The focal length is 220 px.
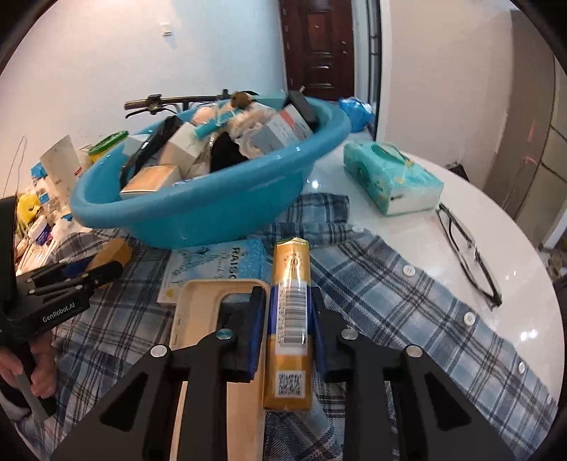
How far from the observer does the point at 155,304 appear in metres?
0.171

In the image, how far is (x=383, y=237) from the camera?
0.206 metres

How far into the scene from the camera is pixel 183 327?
130mm

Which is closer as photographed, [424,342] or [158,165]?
[424,342]

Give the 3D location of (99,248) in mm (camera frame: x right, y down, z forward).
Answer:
(-254, 16, 224)

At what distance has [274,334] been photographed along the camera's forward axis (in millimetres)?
92

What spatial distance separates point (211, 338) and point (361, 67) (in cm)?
350.0

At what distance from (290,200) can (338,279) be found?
0.088m

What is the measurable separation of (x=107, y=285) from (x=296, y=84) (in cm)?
402.8

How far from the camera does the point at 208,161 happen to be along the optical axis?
0.243m

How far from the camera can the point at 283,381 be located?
0.249 ft

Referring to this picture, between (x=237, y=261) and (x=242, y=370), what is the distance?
0.103 m

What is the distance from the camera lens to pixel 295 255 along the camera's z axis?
12.2cm

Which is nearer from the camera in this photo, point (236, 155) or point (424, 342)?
point (424, 342)

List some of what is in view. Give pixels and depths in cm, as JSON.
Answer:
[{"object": "gold wrapped packet", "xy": [290, 318], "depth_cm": 9.6}, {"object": "plaid shirt", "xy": [407, 301], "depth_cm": 15.3}, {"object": "pale blue box", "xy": [219, 265], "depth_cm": 16.0}, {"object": "teal tissue pack", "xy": [389, 177], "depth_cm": 20.9}, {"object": "beige phone case", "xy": [198, 313], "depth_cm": 13.6}, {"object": "white table", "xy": [407, 227], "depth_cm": 21.3}]

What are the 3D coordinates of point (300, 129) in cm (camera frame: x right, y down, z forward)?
(1.9, -11.2, 20.9)

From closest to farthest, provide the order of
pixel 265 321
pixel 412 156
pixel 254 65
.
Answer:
1. pixel 265 321
2. pixel 412 156
3. pixel 254 65

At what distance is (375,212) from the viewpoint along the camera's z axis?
231 mm
